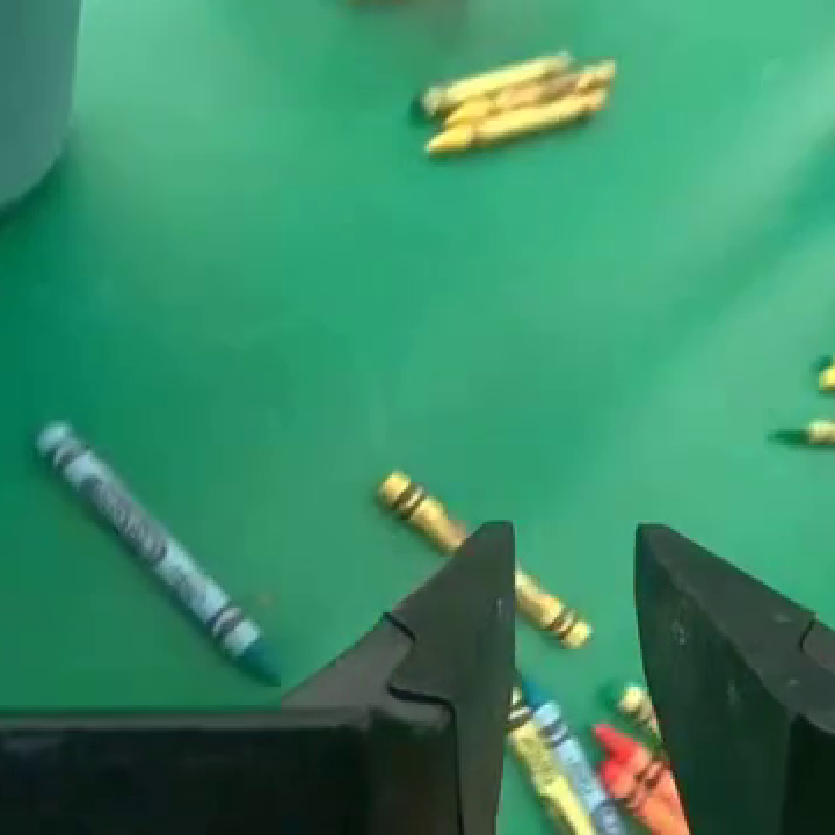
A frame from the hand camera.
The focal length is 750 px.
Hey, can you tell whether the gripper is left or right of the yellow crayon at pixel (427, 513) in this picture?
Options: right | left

right

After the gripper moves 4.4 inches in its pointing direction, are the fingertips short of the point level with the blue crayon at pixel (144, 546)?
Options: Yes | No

No

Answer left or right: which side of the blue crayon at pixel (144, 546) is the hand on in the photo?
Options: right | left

right

